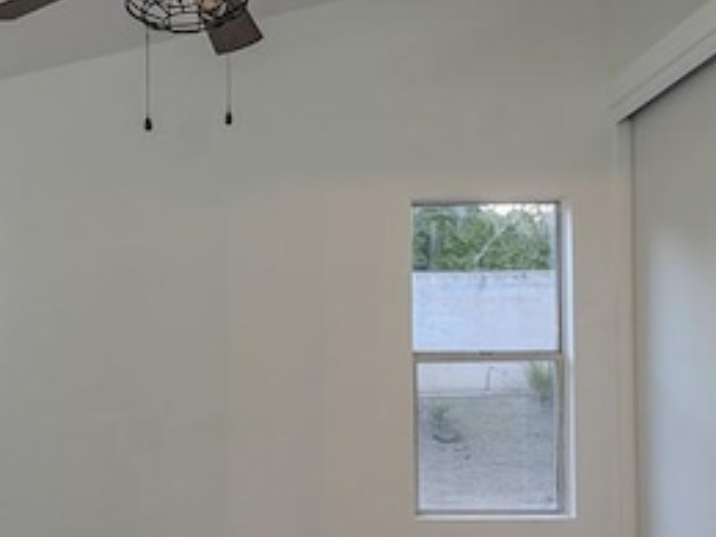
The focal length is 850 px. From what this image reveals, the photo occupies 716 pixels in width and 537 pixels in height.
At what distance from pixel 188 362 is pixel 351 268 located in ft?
2.93

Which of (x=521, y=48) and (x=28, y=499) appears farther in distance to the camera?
(x=521, y=48)

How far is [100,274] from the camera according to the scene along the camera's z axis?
3995 mm

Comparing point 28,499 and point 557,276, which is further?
point 557,276

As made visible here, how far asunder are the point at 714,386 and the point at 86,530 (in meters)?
2.75

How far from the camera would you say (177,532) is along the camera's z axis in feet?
12.7

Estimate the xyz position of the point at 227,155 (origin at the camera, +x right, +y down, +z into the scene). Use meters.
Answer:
(-0.65, -0.53, 4.19)

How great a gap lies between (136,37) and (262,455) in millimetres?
2046

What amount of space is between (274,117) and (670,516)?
2534 mm

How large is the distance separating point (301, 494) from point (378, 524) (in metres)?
0.39

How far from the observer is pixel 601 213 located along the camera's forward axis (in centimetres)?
444

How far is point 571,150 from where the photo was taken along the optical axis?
14.6 ft

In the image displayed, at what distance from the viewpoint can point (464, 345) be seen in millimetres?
4301

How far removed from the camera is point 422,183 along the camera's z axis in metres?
4.33

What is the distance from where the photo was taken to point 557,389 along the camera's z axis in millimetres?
4362

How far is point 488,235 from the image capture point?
14.5 feet

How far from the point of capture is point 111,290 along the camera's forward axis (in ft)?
13.1

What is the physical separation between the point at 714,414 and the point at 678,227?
0.82m

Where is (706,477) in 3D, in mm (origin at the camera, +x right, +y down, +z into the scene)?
(1356, 865, 3698)

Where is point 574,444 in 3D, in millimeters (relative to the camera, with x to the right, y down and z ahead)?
(987, 854, 4244)
